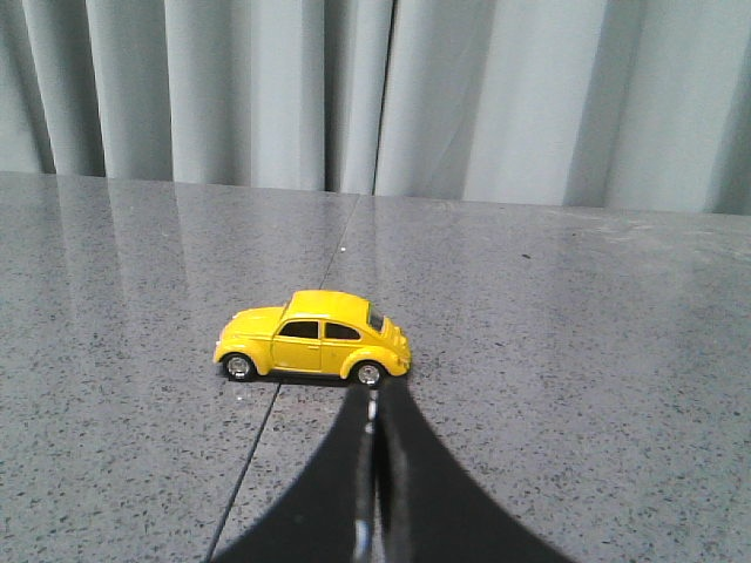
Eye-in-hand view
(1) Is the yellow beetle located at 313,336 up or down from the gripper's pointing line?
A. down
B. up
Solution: A
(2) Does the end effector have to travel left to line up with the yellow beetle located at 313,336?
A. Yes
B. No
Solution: A
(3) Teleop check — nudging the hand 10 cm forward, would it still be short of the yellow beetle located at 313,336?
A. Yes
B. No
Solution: A
